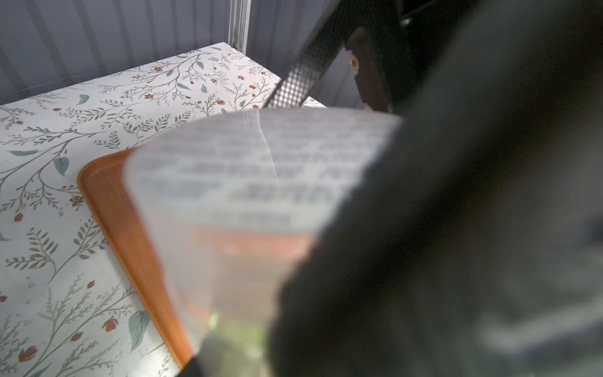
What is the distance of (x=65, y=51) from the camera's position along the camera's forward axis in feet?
1.111

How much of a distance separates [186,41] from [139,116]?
26.5cm

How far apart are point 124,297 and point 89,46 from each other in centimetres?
40.1

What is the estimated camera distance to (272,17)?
57.6cm

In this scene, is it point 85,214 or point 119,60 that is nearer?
point 85,214

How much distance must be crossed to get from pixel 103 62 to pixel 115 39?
47 mm

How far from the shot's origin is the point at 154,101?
0.396 meters

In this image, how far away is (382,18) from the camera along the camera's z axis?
0.082 meters

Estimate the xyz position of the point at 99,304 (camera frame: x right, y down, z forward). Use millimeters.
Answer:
(-209, 113, 218)

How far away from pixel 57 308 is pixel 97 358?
0.208 ft

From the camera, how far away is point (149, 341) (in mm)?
215

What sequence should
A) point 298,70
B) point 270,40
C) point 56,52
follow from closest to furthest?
point 298,70 < point 56,52 < point 270,40

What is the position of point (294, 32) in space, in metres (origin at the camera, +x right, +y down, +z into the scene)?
(-0.018, -0.394, 0.574)

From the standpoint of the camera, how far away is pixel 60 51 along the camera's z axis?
333 mm

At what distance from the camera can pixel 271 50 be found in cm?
63.0

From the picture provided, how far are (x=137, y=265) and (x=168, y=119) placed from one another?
25.1cm

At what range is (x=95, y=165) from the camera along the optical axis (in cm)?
28.5

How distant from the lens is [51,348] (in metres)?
0.192

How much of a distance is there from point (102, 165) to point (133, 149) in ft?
0.136

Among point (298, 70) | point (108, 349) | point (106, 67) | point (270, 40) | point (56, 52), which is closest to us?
point (298, 70)

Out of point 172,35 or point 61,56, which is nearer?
point 61,56

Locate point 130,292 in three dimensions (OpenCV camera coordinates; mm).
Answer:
(-187, 107, 232)
